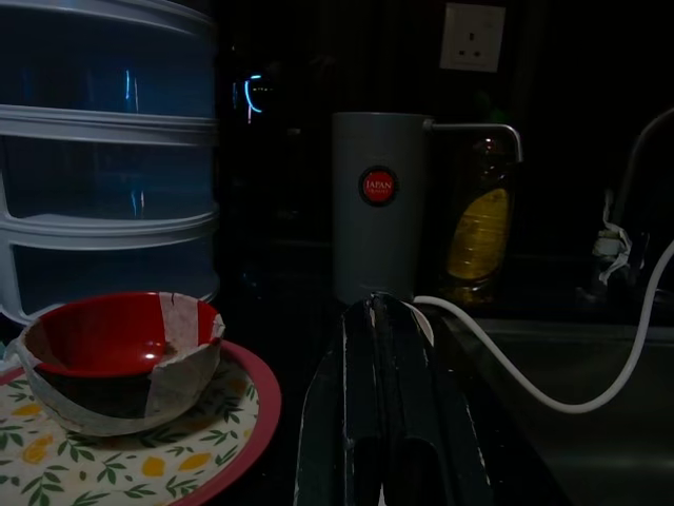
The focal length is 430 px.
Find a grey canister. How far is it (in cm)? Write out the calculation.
Pixel: (379, 206)
Edge pixels: (333, 208), (422, 208)
Apparent size = 422 - 333 = 89 px
True size ≈ 10.9 cm
Depth = focal length × true size / apparent size = 430 × 10.9 / 89 = 52.7 cm
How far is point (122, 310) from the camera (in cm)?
34.1
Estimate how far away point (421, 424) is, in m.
0.066
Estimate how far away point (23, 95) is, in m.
0.401
